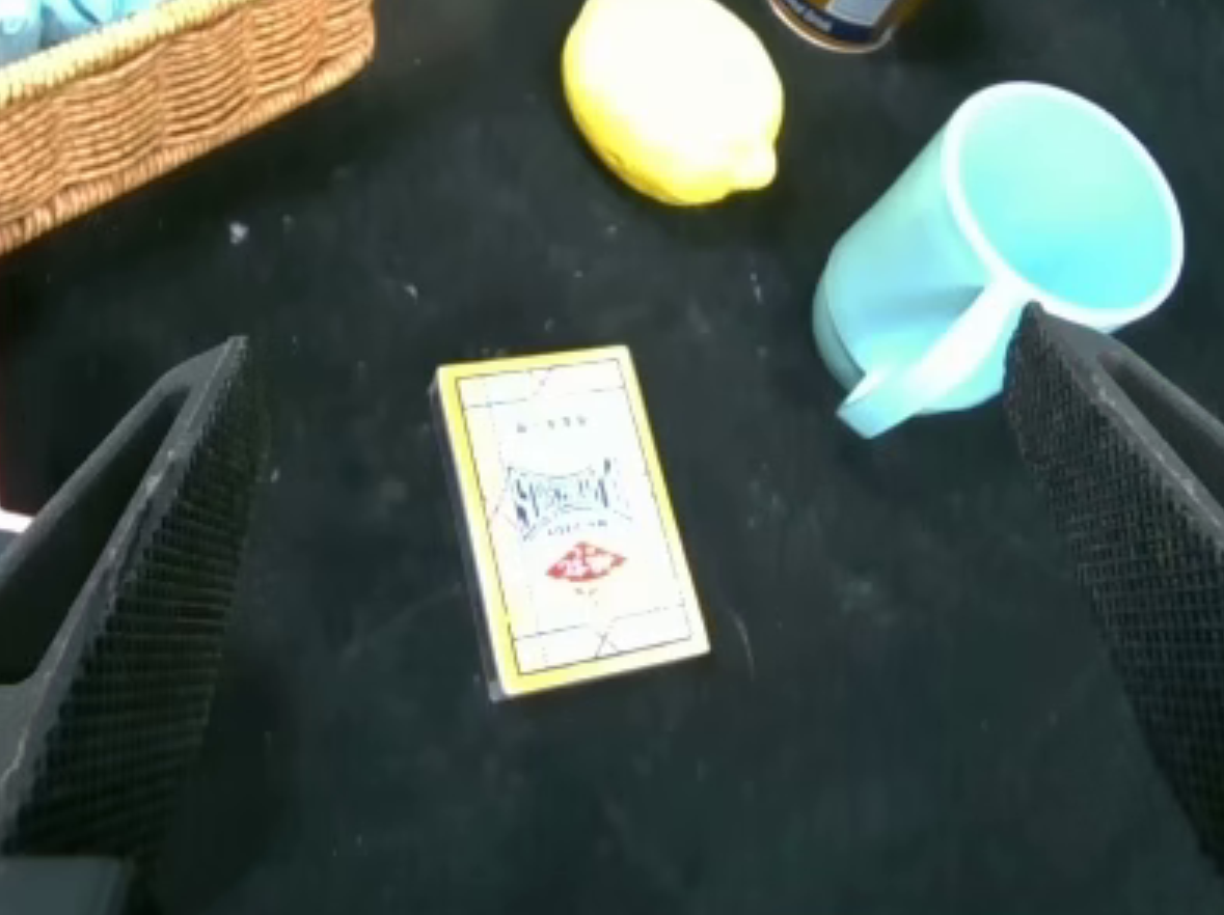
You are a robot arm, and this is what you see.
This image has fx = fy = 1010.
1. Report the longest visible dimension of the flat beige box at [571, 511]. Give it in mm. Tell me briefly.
It comes to about 96mm.
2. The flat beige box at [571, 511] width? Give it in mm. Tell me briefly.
About 61mm across.
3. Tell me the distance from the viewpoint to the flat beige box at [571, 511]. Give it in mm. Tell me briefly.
Depth: 292mm.
